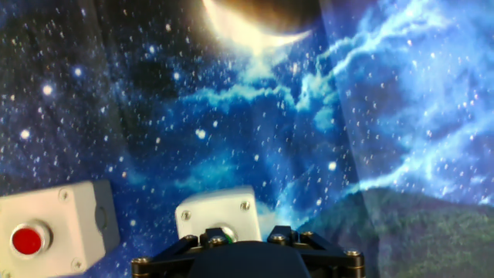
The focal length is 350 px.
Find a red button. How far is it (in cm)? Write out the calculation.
Location: (26, 239)
Opposite edges: (12, 241), (41, 241)
Apparent span = 41 - 12 = 29 px
Real span ~ 2.3 cm
Depth = focal length * real span / apparent span = 350 * 2.3 / 29 = 27.8 cm
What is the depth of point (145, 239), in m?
0.376
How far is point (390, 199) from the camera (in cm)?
37.7
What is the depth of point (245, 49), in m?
0.374
